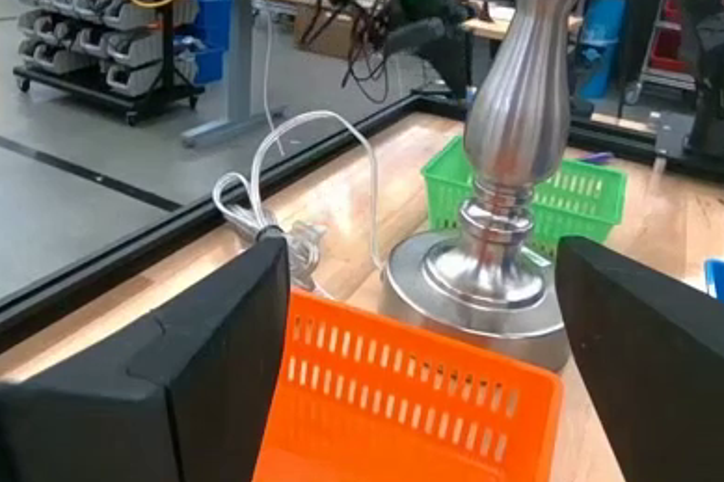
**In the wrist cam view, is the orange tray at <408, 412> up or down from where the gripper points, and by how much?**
down 16.1 centimeters

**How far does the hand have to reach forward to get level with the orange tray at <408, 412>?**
14.1 centimeters

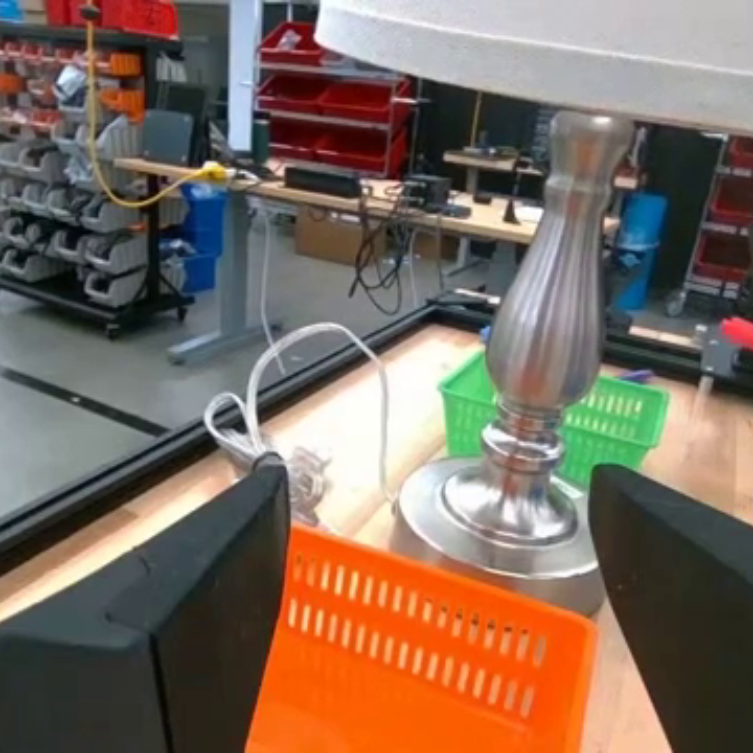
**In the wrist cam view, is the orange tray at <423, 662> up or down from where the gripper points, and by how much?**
down 16.1 centimeters

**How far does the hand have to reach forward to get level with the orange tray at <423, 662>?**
14.1 centimeters

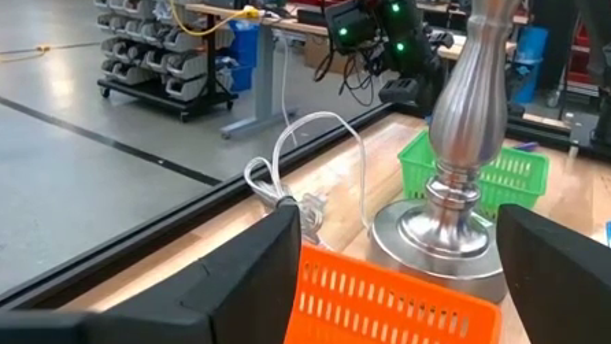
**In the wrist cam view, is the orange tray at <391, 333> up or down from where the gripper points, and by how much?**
down 16.0 centimeters

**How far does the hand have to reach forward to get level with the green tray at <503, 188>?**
30.5 centimeters

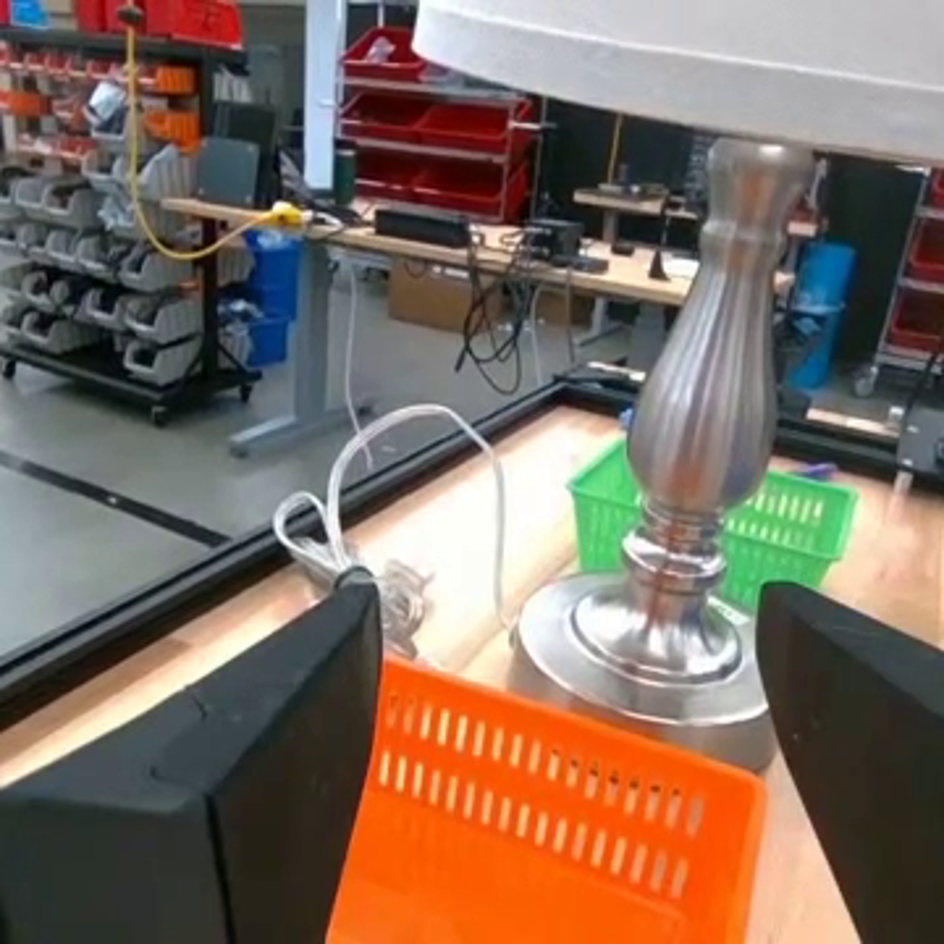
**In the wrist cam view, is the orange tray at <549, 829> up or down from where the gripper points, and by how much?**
down 16.1 centimeters

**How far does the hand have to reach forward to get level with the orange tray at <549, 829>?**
14.1 centimeters

